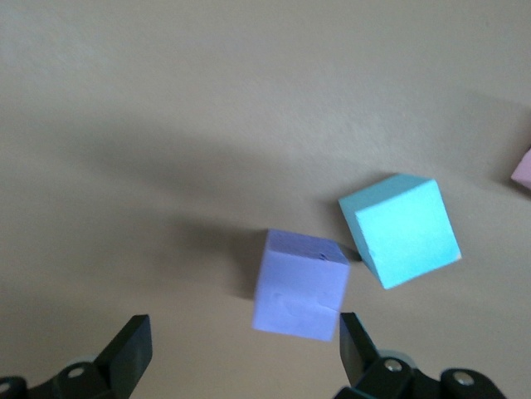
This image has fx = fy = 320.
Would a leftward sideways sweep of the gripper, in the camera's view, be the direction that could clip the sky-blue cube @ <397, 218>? no
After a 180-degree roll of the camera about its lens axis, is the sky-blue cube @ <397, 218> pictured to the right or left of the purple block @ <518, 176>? right
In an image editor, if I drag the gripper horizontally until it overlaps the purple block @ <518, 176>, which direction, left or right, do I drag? right
